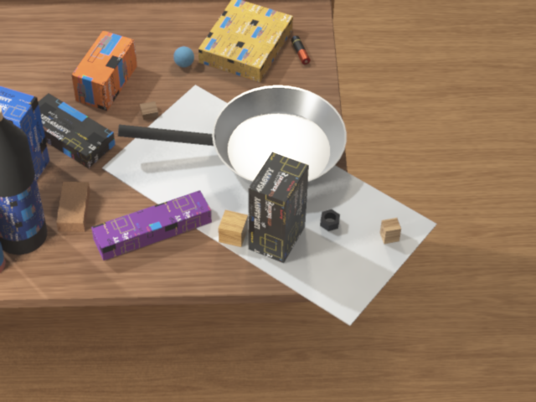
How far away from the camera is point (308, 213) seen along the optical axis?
2072 millimetres

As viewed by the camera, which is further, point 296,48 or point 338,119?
point 296,48

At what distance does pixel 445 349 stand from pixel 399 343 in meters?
0.11

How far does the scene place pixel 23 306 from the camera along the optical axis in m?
1.97

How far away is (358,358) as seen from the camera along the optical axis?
2838 millimetres

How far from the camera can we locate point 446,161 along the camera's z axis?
322.9 cm

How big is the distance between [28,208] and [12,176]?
0.301 feet

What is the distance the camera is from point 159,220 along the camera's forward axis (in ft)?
6.60

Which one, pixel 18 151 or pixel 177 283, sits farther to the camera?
pixel 177 283

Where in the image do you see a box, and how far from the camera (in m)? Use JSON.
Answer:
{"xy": [74, 131], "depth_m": 2.139}

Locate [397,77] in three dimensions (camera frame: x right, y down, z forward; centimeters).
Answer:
(37.3, -35.6, 342.5)

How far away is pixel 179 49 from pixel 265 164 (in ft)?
1.47

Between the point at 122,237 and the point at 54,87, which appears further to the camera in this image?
the point at 54,87

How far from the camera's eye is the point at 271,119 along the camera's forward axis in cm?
220.4

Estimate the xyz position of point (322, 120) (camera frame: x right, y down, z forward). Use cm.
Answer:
(10.1, -14.9, 218.6)

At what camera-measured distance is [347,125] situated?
10.848 ft

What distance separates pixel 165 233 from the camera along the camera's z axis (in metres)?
2.02

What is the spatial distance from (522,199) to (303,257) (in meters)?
1.29
